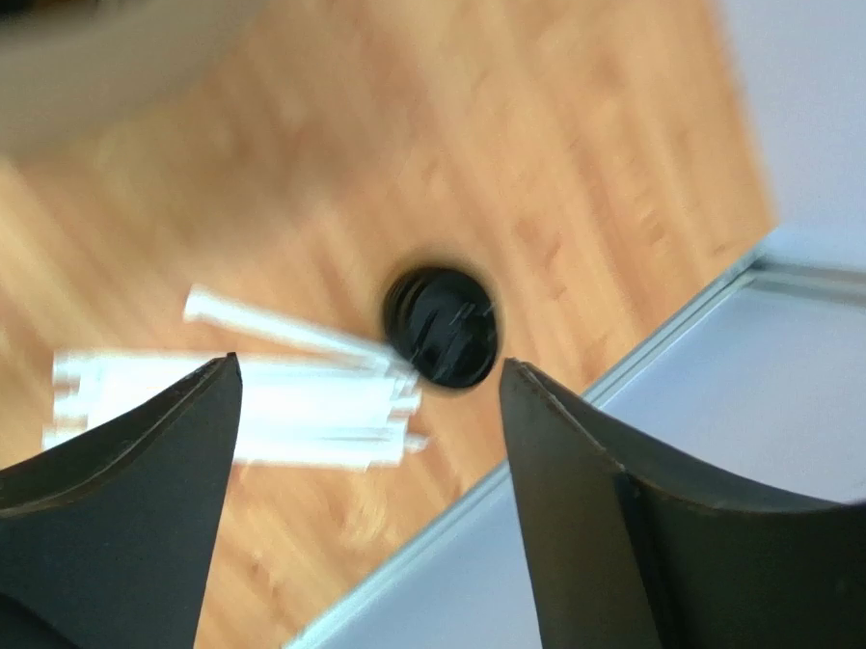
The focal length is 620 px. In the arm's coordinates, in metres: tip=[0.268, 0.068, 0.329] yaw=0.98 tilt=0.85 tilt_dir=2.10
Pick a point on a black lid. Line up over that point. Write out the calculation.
Black lid: pixel (439, 329)
Where the gripper would land: (173, 270)
Offset right in the picture ≈ 0.184 m
Offset up in the picture ≈ -0.049 m
Picture right, in the arm's axes = (cos(yaw), sin(yaw)) = (cos(0.98), sin(0.98)) = (0.557, 0.830)
Picture up, in the arm's axes = (-sin(yaw), cos(yaw)) = (-0.830, 0.557)
Move = offset right × picture right + offset up × picture up = 0.184 × (0.557, 0.830) + (-0.049) × (-0.830, 0.557) = (0.143, 0.125) m
New position = tip + move = (0.268, 0.068) + (0.143, 0.125) = (0.411, 0.193) m
Distance to move = √(0.143² + 0.125²) = 0.190 m
Already lined up (within 0.02 m)? 0.190 ≥ 0.02, so no
